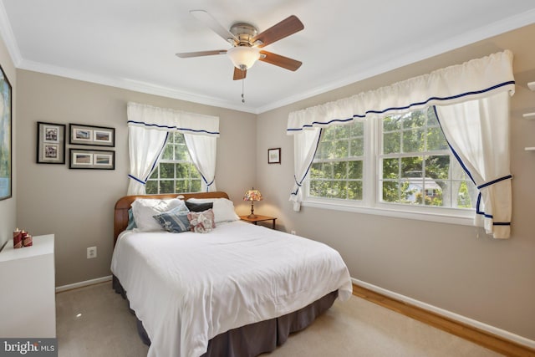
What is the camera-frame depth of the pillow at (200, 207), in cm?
340.8
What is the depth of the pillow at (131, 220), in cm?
319.2
